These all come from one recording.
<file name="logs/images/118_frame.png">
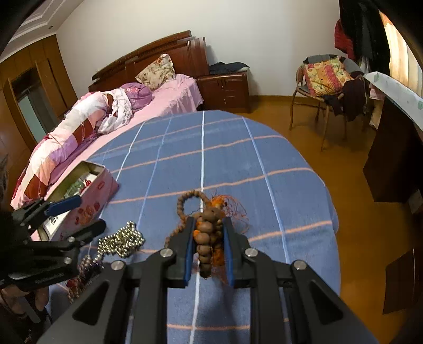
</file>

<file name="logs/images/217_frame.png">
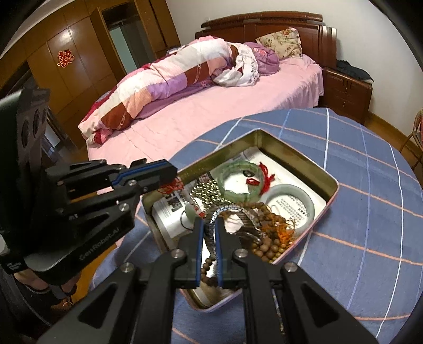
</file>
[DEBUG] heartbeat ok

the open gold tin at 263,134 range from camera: 0.223 m
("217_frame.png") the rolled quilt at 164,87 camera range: 0.759 m
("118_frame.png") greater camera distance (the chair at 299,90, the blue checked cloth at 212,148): the chair
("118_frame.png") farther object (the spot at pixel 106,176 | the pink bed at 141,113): the pink bed at 141,113
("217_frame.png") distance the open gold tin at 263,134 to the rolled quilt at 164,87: 0.760 m
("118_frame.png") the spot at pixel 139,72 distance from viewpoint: 1.577 m
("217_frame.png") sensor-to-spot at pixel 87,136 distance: 0.782 m
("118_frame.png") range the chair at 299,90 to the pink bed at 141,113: 1.221 m
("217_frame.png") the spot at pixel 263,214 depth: 0.158 m
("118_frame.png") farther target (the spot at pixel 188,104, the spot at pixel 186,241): the spot at pixel 188,104
